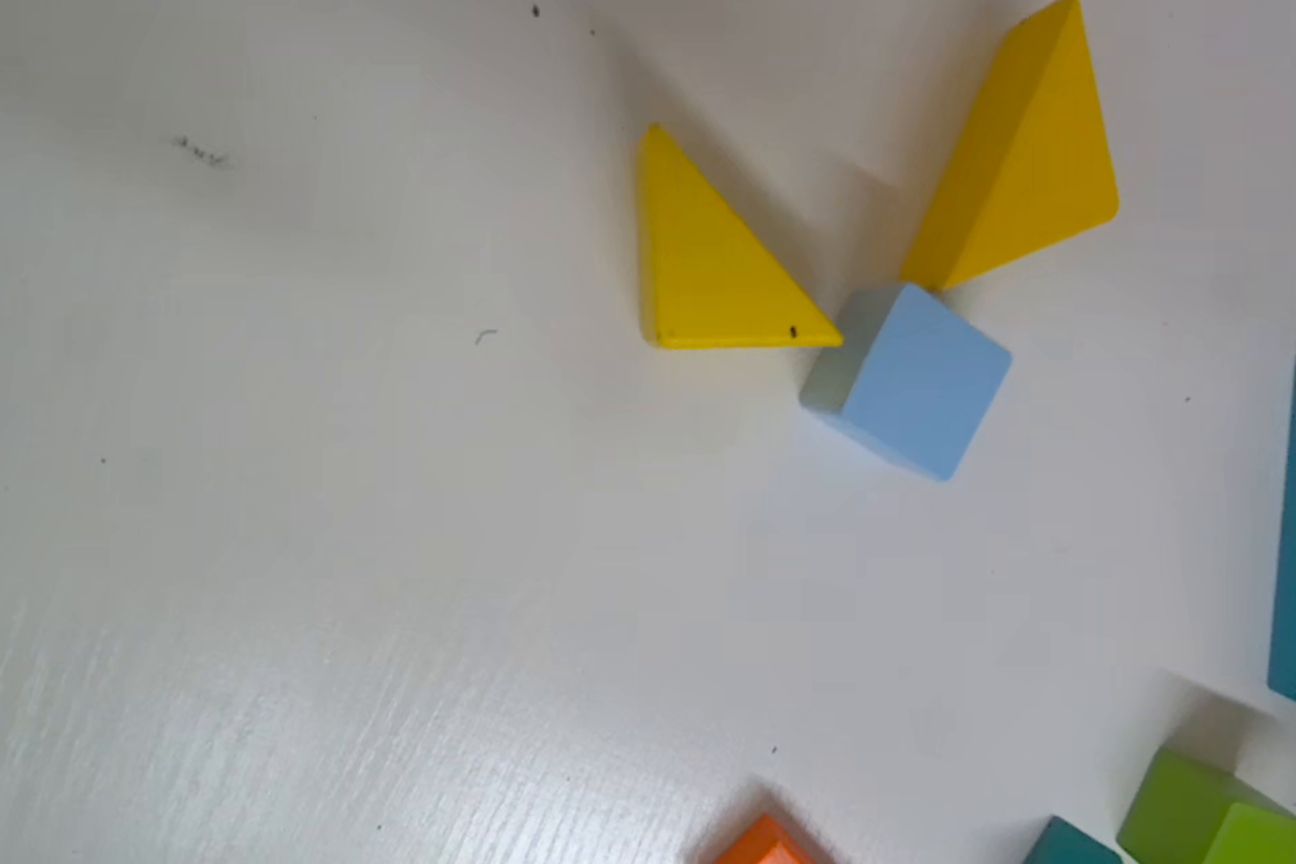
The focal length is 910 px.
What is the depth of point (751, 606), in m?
0.226
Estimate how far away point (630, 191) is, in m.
0.199
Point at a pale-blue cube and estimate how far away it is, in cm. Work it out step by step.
Location: (910, 381)
Endpoints: (846, 341), (982, 418)
Size in pixels = sqrt((982 - 846)^2 + (418 - 341)^2) = 156 px
Real size: about 3.3 cm
Distance from the camera = focal length * real size / size in pixels = 910 * 3.3 / 156 = 19.2 cm
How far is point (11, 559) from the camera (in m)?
0.190
